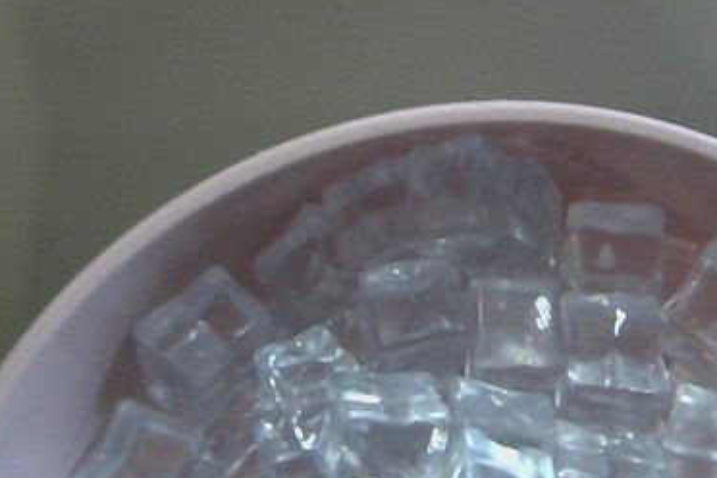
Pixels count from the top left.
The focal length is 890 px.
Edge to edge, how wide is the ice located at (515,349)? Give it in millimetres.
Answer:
19 millimetres
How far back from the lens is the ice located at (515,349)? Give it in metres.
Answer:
0.196 metres
